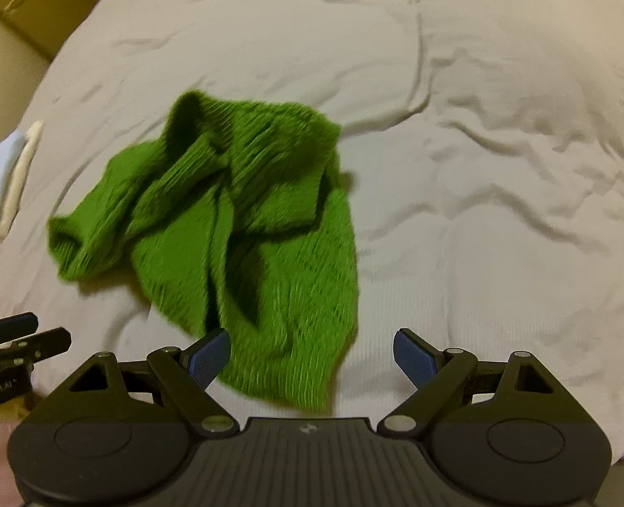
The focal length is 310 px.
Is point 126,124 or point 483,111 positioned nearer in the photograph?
point 483,111

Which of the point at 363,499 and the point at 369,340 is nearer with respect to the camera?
the point at 363,499

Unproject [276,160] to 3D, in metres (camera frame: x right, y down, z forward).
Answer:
(-0.029, -0.077, 0.246)

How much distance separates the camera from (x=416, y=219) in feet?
0.947

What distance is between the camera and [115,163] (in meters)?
0.255

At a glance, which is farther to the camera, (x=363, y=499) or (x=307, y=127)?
(x=307, y=127)

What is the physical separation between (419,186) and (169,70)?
0.470m

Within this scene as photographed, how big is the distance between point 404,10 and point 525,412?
0.519 meters

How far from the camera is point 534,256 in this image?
0.246 metres

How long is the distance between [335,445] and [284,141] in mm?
227

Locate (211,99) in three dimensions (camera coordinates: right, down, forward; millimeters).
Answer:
(-86, -134, 233)

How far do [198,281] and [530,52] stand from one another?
444 millimetres

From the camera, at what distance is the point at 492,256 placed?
260 mm

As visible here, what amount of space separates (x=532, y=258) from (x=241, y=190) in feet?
0.920

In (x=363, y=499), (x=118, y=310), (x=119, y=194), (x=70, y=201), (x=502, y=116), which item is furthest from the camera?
(x=70, y=201)

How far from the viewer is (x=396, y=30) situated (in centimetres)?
34.6

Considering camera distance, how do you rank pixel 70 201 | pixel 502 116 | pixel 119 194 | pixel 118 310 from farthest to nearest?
pixel 70 201 → pixel 118 310 → pixel 502 116 → pixel 119 194

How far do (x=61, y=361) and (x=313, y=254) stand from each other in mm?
431

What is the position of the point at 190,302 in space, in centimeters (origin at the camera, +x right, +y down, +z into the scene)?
(-9.3, 3.7, 22.0)

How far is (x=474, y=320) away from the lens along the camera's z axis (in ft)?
0.814

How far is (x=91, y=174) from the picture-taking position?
1.374 feet

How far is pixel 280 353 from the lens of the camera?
0.226 metres

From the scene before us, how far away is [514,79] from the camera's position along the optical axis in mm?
260
